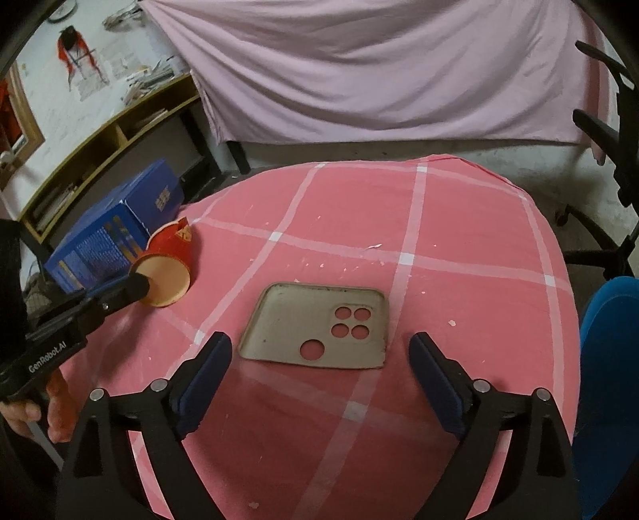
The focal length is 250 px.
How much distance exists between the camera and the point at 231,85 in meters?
0.808

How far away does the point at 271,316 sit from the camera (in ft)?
0.465

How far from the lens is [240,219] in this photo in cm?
22.3

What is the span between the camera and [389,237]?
0.546 feet

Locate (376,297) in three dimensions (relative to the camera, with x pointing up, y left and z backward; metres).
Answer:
(-0.017, -0.035, -0.139)

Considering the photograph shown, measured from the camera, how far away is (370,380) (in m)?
0.104

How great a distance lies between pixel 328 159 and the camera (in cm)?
109.1

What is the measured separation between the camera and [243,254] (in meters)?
0.192

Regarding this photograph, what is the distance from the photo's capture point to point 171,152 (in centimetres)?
115.7

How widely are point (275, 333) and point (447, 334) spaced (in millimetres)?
94

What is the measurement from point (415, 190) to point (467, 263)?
0.265 feet

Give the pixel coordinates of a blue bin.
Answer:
(611, 384)

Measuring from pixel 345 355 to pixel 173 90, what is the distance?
1.316 m

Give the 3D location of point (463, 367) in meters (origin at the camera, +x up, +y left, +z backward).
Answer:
(-0.047, -0.070, -0.095)

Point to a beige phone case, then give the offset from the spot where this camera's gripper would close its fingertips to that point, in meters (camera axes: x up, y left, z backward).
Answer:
(319,326), offset (0.004, -0.001, -0.003)

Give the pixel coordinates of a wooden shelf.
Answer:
(104, 144)

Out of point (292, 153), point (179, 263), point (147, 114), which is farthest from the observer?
point (292, 153)

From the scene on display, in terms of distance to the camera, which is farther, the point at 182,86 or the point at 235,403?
the point at 182,86

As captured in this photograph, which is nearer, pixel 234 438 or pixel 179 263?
pixel 234 438
